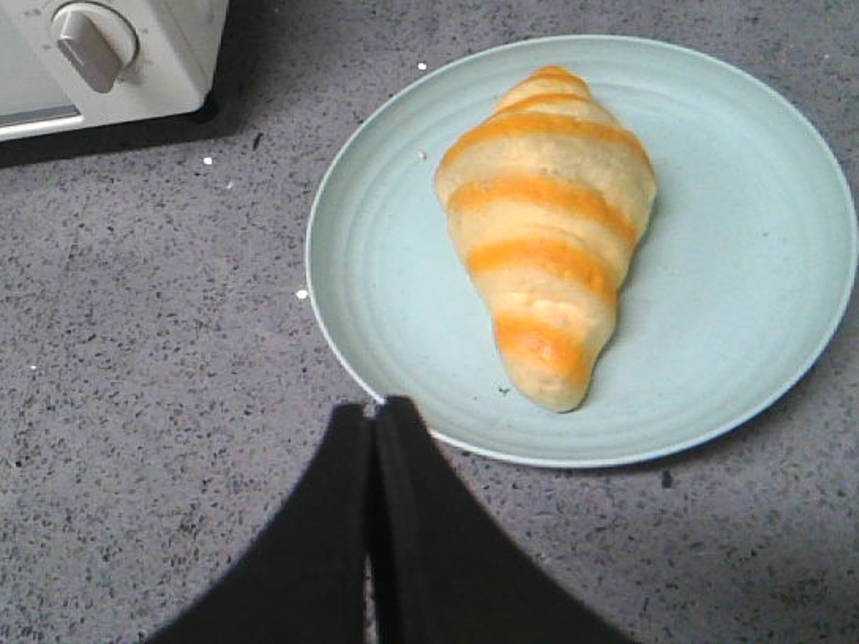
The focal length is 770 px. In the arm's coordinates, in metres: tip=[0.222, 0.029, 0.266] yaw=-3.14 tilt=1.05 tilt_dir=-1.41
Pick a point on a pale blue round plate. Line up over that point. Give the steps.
Pale blue round plate: pixel (739, 284)
Spot straight below the gripper: below the picture
Offset right in the picture ≈ 0.095 m
Offset up in the picture ≈ 0.117 m
Picture right, in the arm's axes = (cos(yaw), sin(yaw)) = (cos(-3.14), sin(-3.14)) = (-1.000, -0.002)
Picture up, in the arm's axes = (-sin(yaw), cos(yaw)) = (0.002, -1.000)
Move = offset right · picture right + offset up · picture up = 0.095 · (-1.000, -0.002) + 0.117 · (0.002, -1.000) = (-0.095, -0.117) m
New position = tip + move = (0.222, 0.029) + (-0.095, -0.117) = (0.127, -0.088) m
Length of the move = √((-0.095)² + (-0.117)²) = 0.151 m
Lined up to begin with (within 0.02 m)? 0.151 ≥ 0.02, so no
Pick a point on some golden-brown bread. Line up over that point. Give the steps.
Golden-brown bread: pixel (545, 190)
Spot straight below the gripper: below the picture
Offset right in the picture ≈ 0.033 m
Offset up in the picture ≈ 0.141 m
Picture right, in the arm's axes = (cos(yaw), sin(yaw)) = (cos(-3.14), sin(-3.14)) = (-1.000, -0.002)
Picture up, in the arm's axes = (-sin(yaw), cos(yaw)) = (0.002, -1.000)
Move = offset right · picture right + offset up · picture up = 0.033 · (-1.000, -0.002) + 0.141 · (0.002, -1.000) = (-0.033, -0.141) m
New position = tip + move = (0.222, 0.029) + (-0.033, -0.141) = (0.189, -0.112) m
Length of the move = √((-0.033)² + (-0.141)²) = 0.145 m
Lined up to begin with (within 0.02 m)? 0.145 ≥ 0.02, so no
